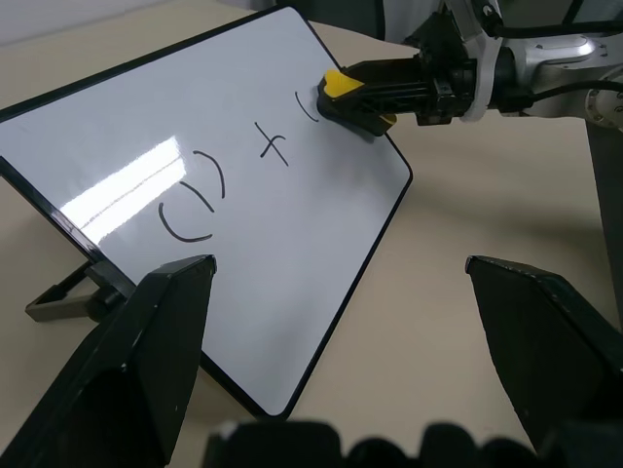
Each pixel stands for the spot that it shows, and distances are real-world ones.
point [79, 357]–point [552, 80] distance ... 13.0 in
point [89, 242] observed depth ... 6.6 in
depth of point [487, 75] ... 10.8 in
